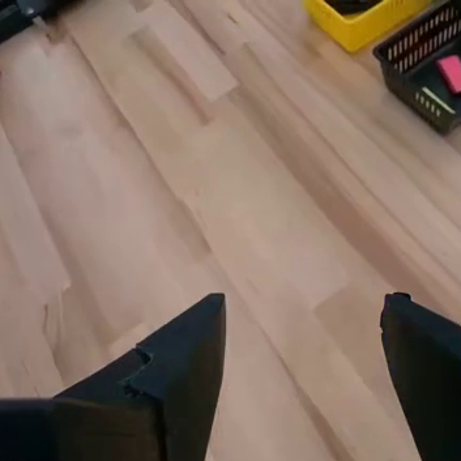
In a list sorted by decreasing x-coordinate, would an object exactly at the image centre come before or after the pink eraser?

after

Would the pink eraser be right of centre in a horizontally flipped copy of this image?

no

